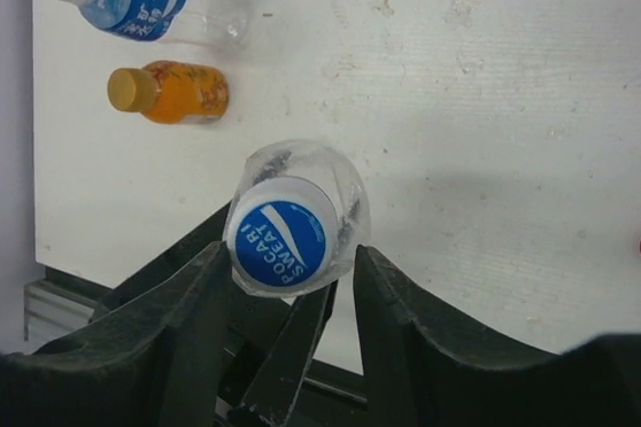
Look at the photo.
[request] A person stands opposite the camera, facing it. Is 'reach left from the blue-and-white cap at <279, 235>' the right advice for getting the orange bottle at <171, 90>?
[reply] No
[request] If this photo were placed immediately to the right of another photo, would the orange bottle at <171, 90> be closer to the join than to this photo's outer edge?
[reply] Yes
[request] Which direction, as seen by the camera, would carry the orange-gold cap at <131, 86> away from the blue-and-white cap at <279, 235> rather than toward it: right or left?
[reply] Left
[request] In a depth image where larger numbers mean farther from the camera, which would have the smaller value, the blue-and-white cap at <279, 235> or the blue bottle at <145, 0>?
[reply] The blue-and-white cap
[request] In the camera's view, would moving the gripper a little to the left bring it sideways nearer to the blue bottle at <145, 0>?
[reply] Yes
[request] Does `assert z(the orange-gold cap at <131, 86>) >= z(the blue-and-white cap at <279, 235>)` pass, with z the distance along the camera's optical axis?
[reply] Yes
